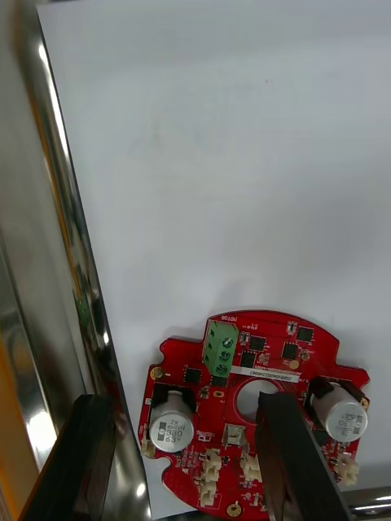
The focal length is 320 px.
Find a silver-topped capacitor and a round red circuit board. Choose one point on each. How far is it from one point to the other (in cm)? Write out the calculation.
Silver-topped capacitor: pixel (173, 424), depth ≈ 11.1 cm
Round red circuit board: pixel (213, 408), depth ≈ 12.6 cm
Offset across the image ≈ 1.6 cm
Depth offset = 12.6 - 11.1 = 1.5 cm
Straight-line distance = √(offset across the image² + depth offset²) = √(1.6² + 1.5²) = 2.2 cm
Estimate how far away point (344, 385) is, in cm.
12.4
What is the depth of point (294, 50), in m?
0.105
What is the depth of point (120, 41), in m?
0.103
